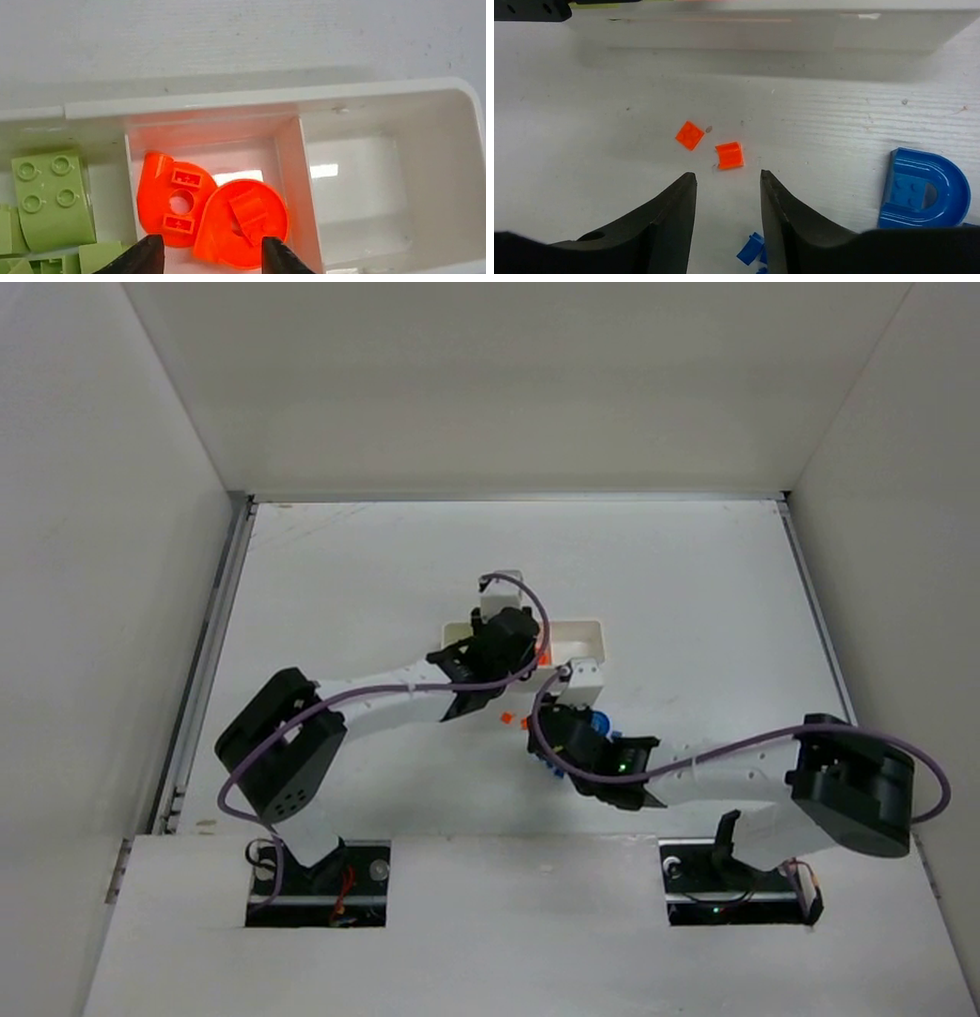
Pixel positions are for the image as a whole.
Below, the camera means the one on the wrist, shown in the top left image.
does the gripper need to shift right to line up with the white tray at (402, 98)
yes
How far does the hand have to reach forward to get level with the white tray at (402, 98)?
About 0.09 metres, forward only.
